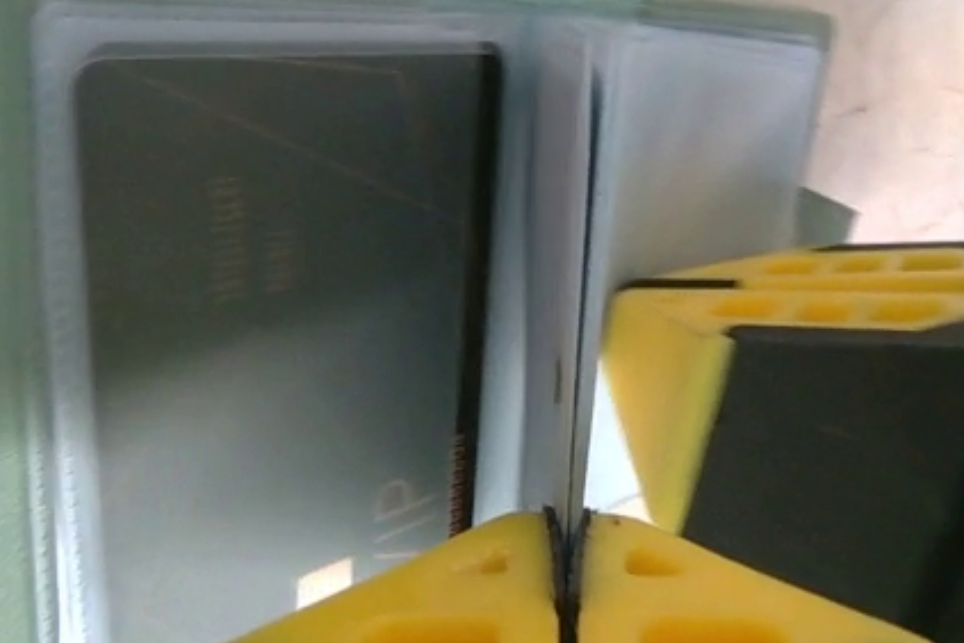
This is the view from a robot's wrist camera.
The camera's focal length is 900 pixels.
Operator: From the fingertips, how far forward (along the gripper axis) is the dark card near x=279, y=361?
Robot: It's 3 cm.
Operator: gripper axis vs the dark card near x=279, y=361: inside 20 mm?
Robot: no
